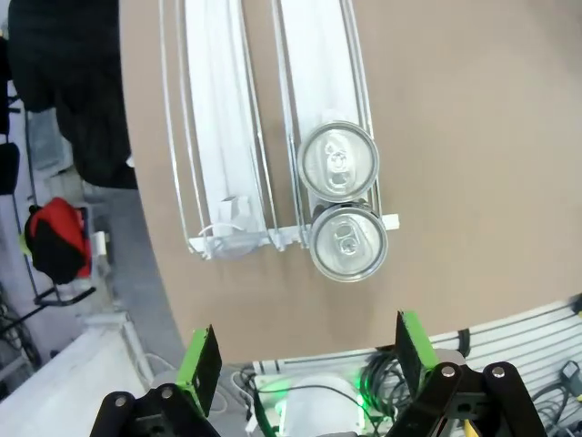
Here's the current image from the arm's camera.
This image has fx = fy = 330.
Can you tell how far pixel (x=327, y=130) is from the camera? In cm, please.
21cm from the camera.
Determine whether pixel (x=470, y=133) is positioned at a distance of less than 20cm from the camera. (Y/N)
N
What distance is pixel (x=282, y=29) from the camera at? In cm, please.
The depth is 32cm.
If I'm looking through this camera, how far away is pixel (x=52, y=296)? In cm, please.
Close to 149cm.
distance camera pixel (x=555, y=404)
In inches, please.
Pixel (x=555, y=404) sits about 23in away.
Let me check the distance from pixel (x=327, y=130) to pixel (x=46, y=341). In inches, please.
Roughly 91in.
